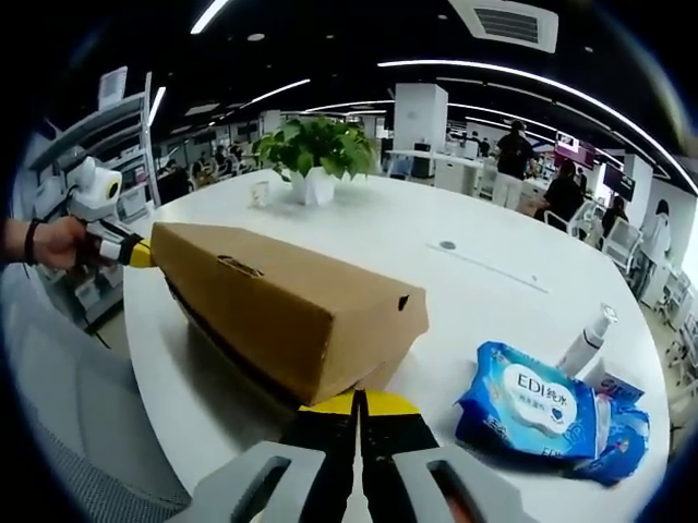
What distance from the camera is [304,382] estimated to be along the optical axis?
0.08 metres

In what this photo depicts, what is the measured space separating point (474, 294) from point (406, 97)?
5.76 meters

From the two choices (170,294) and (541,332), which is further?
(170,294)

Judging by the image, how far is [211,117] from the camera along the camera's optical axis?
3849 mm

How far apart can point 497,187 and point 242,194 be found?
2.62 meters

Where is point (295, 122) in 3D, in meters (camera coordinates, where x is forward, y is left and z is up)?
(0.511, 0.175, 0.439)

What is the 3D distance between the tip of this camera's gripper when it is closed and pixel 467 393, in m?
0.10

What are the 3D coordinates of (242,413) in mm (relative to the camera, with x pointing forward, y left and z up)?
(186, 118, -135)

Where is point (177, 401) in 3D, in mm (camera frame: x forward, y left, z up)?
(179, 210, -140)

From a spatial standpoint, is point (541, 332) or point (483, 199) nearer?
point (541, 332)

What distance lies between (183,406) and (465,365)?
1.091 feet

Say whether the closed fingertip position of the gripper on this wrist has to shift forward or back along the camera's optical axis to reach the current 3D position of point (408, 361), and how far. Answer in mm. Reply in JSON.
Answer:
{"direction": "forward", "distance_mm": 122}

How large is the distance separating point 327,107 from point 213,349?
6.88 m

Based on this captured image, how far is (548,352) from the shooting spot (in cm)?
23.8

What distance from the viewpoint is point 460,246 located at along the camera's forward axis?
0.48 m

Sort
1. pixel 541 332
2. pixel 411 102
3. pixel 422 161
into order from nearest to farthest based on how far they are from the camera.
pixel 541 332 → pixel 422 161 → pixel 411 102

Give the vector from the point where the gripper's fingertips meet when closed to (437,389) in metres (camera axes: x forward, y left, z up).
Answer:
(0.090, -0.074, -0.061)

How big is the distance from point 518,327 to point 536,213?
2.52 meters

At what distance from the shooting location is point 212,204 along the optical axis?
819 millimetres

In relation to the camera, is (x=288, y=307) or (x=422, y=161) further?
(x=422, y=161)

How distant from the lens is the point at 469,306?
1.064 ft

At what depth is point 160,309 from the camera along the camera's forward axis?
0.30 metres

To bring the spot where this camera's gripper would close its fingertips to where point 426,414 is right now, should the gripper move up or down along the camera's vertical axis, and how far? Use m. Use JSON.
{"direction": "down", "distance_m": 0.077}

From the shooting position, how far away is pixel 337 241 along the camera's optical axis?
48.9cm

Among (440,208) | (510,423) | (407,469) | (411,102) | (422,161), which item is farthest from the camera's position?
(411,102)

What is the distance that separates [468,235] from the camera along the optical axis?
1.768 ft

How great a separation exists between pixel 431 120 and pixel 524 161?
10.605 ft
